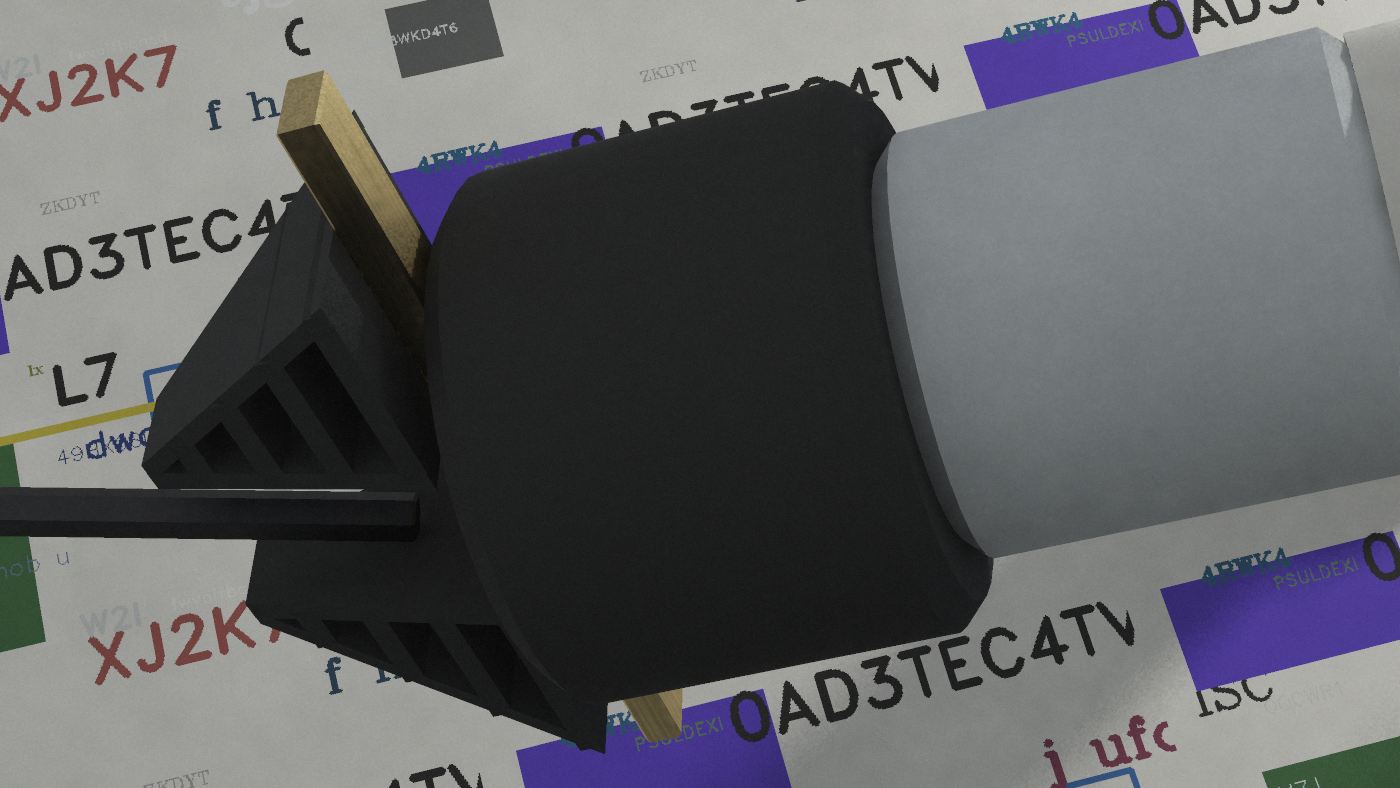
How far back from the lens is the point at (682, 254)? 0.32 metres
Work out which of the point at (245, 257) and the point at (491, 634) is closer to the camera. The point at (491, 634)
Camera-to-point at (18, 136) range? 0.84 metres
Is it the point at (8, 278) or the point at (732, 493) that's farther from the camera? The point at (8, 278)
